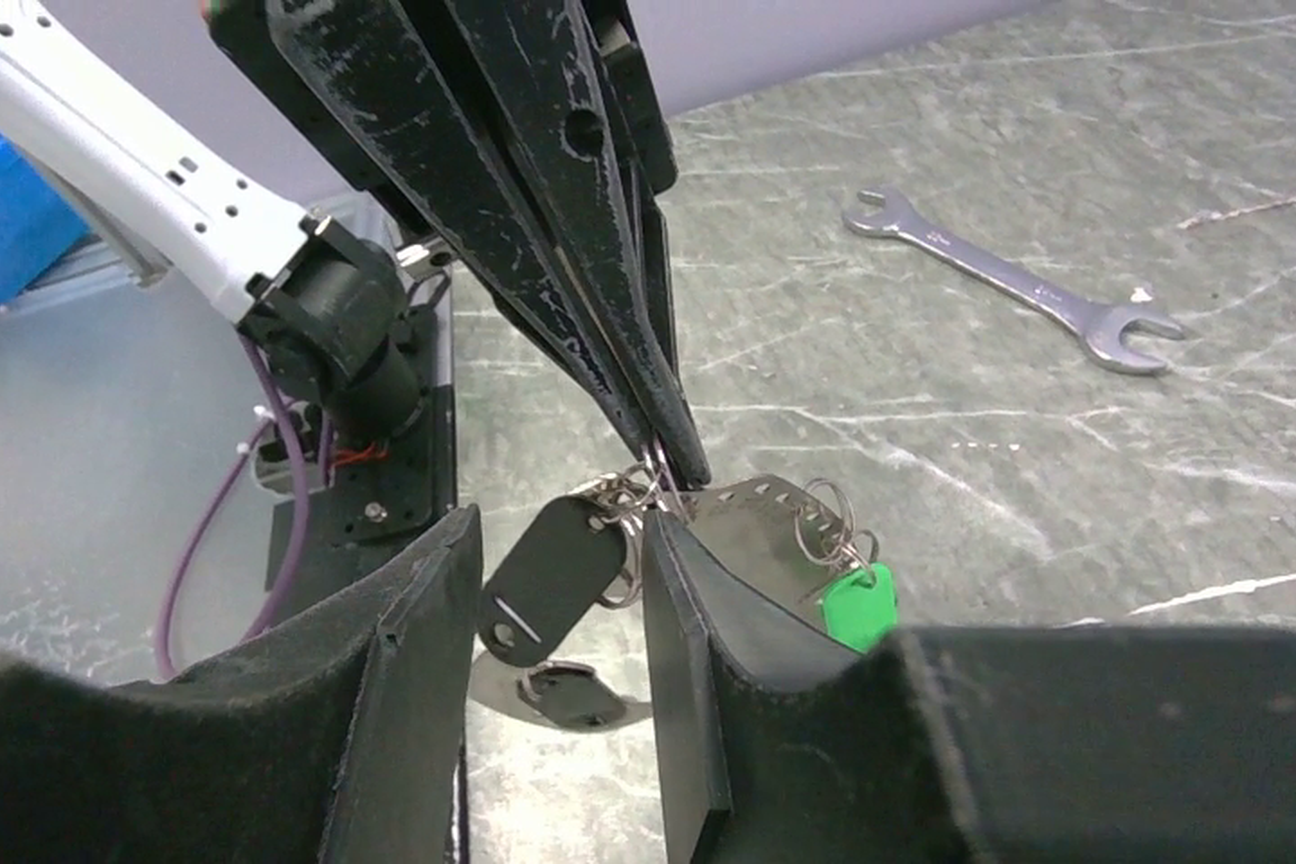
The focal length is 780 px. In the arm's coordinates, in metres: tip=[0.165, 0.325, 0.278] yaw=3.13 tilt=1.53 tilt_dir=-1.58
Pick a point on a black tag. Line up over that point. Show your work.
Black tag: at (566, 558)
Going straight down, the gripper lands at: (600, 595)
Error right in the image: about -0.007 m
Error up in the image: about 0.007 m
Image right, in the arm's axes = (cos(yaw), sin(yaw)) = (cos(3.13), sin(3.13)) = (-1.000, 0.012)
Image up, in the arm's axes = (-sin(yaw), cos(yaw)) = (-0.012, -1.000)
Move = error right * image right + error up * image up = -0.007 * (-1.000, 0.012) + 0.007 * (-0.012, -1.000) = (0.007, -0.007) m
Target = tip + move = (0.165, 0.325) + (0.007, -0.007) = (0.172, 0.318) m
Distance to move = sqrt(0.007^2 + (-0.007)^2) = 0.010 m
Lined up to begin with (within 0.02 m)? 0.010 < 0.02, so yes
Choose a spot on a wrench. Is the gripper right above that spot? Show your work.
Wrench: at (1097, 323)
Going straight down, the gripper lands at: (600, 595)
Error right in the image: about 0.245 m
Error up in the image: about 0.249 m
Image right, in the arm's axes = (cos(yaw), sin(yaw)) = (cos(3.13), sin(3.13)) = (-1.000, 0.012)
Image up, in the arm's axes = (-sin(yaw), cos(yaw)) = (-0.012, -1.000)
Move = error right * image right + error up * image up = 0.245 * (-1.000, 0.012) + 0.249 * (-0.012, -1.000) = (-0.248, -0.246) m
Target = tip + move = (0.165, 0.325) + (-0.248, -0.246) = (-0.083, 0.079) m
Distance to move = sqrt((-0.248)^2 + (-0.246)^2) = 0.349 m
Lined up (within 0.02 m)? 0.349 >= 0.02, so no
